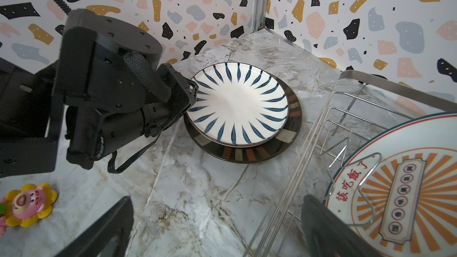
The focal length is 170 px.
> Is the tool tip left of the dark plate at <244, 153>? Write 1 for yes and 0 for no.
1
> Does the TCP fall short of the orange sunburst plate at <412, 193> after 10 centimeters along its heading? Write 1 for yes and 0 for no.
0
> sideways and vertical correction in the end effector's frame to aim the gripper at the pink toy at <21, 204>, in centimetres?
left 27.0 centimeters, then down 13.2 centimeters
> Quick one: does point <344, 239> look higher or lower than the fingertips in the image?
lower
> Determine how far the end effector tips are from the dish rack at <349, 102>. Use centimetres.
38.3 centimeters
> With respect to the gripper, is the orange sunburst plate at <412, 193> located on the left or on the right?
right
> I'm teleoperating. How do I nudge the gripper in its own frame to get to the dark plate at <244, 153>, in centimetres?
right 4.4 centimeters, then down 9.6 centimeters, then forward 14.9 centimeters
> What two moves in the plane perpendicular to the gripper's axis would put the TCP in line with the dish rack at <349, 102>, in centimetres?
right 27.6 centimeters, then down 6.7 centimeters
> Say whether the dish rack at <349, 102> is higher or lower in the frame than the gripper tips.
higher
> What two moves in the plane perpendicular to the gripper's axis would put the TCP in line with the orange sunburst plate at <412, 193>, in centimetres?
right 18.6 centimeters, then down 5.5 centimeters
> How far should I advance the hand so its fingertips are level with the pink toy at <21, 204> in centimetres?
9.6 centimeters
